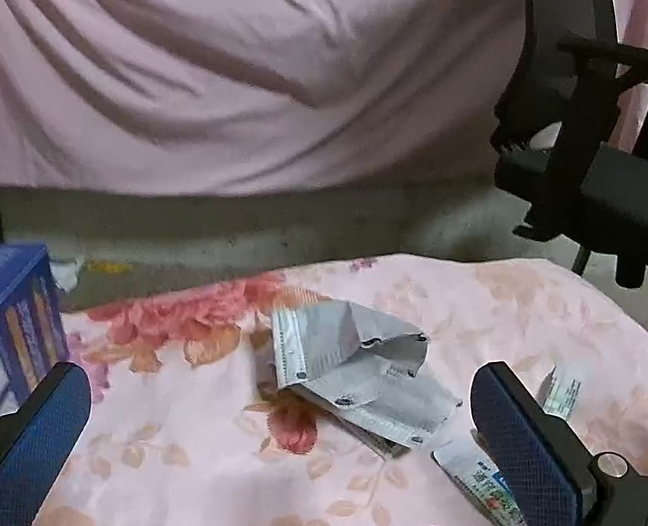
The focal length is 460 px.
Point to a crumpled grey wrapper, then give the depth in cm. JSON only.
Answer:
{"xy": [356, 375], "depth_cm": 19.6}

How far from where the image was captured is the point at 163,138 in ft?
2.966

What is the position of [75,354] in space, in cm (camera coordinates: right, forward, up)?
(-14.9, 24.4, -5.8)

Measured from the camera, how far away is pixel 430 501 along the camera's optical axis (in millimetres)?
179

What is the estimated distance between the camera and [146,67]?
822 mm

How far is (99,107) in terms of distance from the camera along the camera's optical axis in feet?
2.746

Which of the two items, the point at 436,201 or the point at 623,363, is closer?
the point at 623,363

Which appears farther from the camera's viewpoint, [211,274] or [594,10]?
[211,274]

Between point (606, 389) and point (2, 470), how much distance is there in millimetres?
304

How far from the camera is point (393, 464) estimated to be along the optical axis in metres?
0.198

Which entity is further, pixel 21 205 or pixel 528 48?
pixel 21 205

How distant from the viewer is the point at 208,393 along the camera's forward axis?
21.7 centimetres

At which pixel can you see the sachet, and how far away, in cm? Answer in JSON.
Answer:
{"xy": [479, 490], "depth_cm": 18.4}

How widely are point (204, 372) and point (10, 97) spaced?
91.2cm

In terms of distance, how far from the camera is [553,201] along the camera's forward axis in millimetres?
567

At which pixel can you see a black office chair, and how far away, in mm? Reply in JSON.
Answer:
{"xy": [609, 153], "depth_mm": 790}

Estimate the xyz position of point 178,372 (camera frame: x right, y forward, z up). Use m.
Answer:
(-0.076, 0.229, -0.059)

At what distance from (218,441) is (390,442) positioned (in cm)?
8.1

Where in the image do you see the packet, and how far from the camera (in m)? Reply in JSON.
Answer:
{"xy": [564, 390], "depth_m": 0.246}

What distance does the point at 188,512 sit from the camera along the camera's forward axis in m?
0.155

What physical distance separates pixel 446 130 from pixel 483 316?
2.608ft
